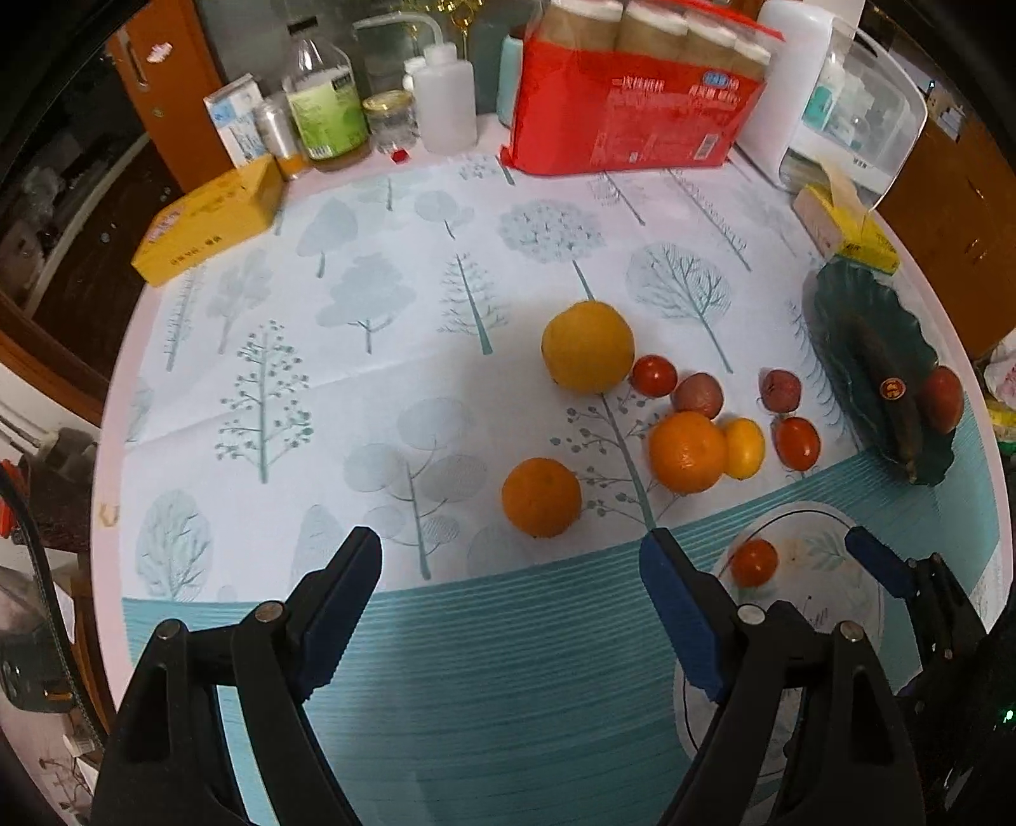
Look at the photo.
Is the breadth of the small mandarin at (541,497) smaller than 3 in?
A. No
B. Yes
B
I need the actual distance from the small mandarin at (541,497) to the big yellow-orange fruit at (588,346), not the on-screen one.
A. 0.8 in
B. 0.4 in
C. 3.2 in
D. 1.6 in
C
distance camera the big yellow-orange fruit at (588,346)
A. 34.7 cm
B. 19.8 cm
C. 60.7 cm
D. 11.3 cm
B
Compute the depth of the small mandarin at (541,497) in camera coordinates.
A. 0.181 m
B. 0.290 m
A
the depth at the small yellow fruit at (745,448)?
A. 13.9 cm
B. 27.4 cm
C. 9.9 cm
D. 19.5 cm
D
